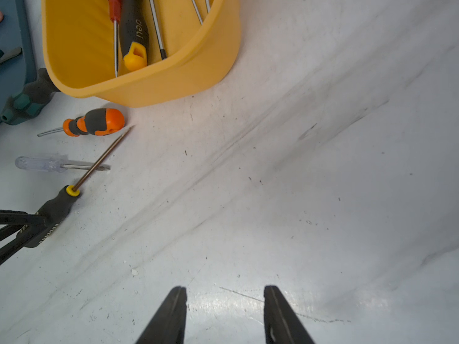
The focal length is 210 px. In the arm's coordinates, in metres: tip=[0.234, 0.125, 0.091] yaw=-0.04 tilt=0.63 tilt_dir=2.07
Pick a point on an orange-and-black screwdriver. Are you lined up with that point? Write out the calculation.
Orange-and-black screwdriver: at (102, 121)
Going straight down, the gripper lands at: (259, 253)
Gap right in the picture ≈ -0.149 m
Gap up in the picture ≈ 0.110 m
Picture right, in the arm's axes = (cos(yaw), sin(yaw)) = (cos(-0.04), sin(-0.04)) = (0.999, -0.040)
Picture up, in the arm's axes = (-sin(yaw), cos(yaw)) = (0.040, 0.999)
Move = gap right * picture right + gap up * picture up = -0.149 * (0.999, -0.040) + 0.110 * (0.040, 0.999) = (-0.144, 0.116) m
Target = tip + move = (0.234, 0.125) + (-0.144, 0.116) = (0.090, 0.241) m
Length of the move = sqrt((-0.144)^2 + 0.116^2) = 0.185 m
Lined up (within 0.02 m)? 0.185 >= 0.02, so no
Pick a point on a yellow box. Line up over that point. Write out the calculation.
Yellow box: at (77, 27)
Going straight down, the gripper lands at: (259, 253)
Gap right in the picture ≈ -0.158 m
Gap up in the picture ≈ 0.187 m
Picture right, in the arm's axes = (cos(yaw), sin(yaw)) = (cos(-0.04), sin(-0.04)) = (0.999, -0.040)
Picture up, in the arm's axes = (-sin(yaw), cos(yaw)) = (0.040, 0.999)
Move = gap right * picture right + gap up * picture up = -0.158 * (0.999, -0.040) + 0.187 * (0.040, 0.999) = (-0.150, 0.193) m
Target = tip + move = (0.234, 0.125) + (-0.150, 0.193) = (0.084, 0.318) m
Length of the move = sqrt((-0.150)^2 + 0.193^2) = 0.244 m
Already lined up (within 0.02 m)? 0.244 >= 0.02, so no
